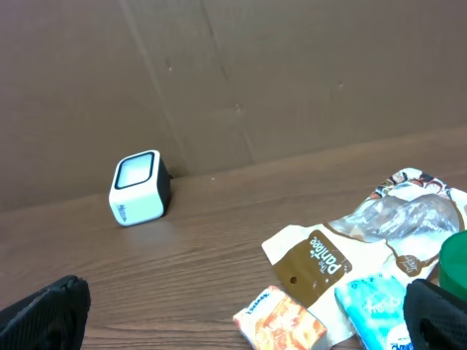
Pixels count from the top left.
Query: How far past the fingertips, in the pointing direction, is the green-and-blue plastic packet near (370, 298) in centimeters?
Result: About 11.8cm along the axis.
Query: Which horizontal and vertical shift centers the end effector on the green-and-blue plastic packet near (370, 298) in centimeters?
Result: Needs 9.2cm right and 12.0cm down to point at the green-and-blue plastic packet near (370, 298).
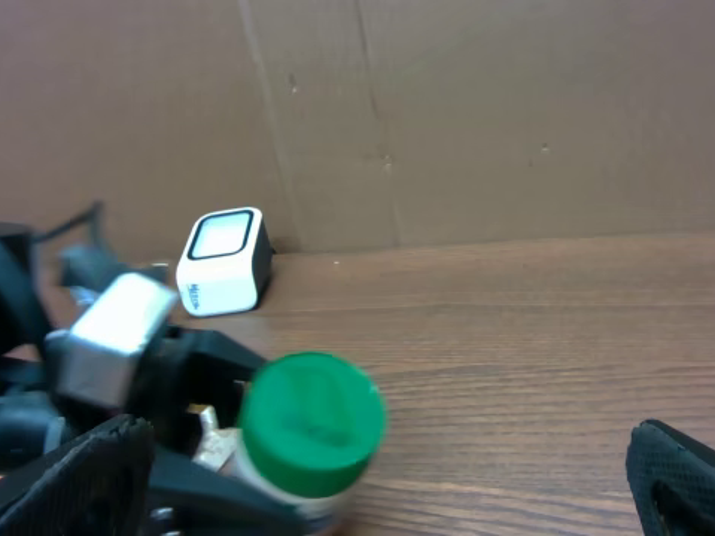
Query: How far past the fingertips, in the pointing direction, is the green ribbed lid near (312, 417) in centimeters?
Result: About 9.9cm along the axis.
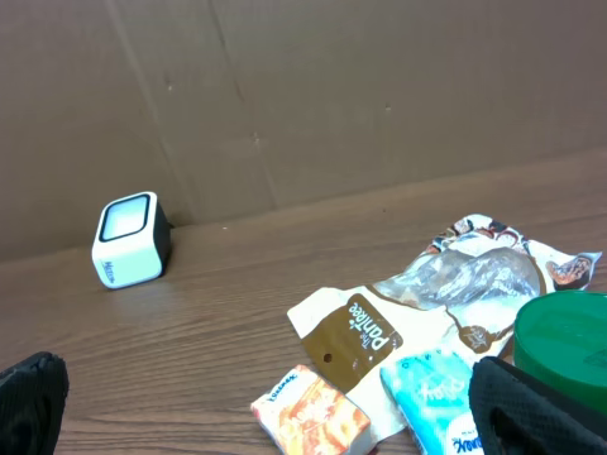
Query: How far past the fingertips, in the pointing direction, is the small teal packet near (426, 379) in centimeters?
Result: About 11.8cm along the axis.
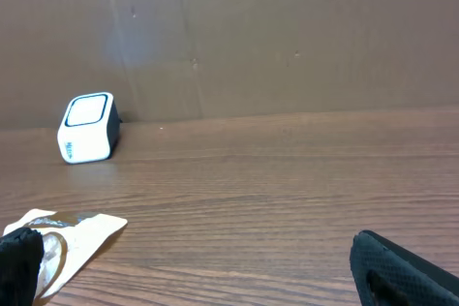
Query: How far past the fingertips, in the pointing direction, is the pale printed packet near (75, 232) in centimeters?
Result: About 23.0cm along the axis.
